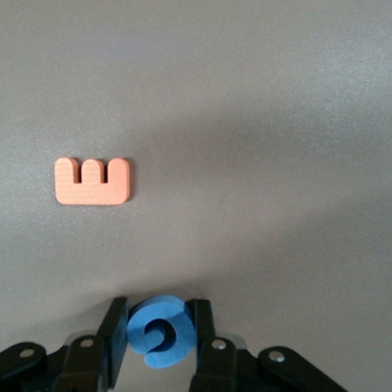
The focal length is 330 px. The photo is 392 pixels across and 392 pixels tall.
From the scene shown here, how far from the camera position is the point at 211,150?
0.15m

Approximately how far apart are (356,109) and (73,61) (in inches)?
5.03

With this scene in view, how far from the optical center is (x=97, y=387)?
0.09 meters

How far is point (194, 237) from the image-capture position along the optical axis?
15.4cm

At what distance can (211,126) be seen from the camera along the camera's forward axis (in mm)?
149

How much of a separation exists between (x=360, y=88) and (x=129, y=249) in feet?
0.42

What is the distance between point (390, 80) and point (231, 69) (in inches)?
2.80

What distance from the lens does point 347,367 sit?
0.537 feet

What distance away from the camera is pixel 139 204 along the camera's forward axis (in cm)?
15.2

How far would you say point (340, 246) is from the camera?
0.516 feet

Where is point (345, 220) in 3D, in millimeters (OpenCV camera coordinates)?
(69, 11, 156)

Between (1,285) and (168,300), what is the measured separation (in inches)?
3.19

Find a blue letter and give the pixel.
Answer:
(159, 333)

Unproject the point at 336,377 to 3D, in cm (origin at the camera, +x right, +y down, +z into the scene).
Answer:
(7.0, 9.0, 16.4)

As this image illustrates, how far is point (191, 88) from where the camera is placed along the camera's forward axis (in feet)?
0.48
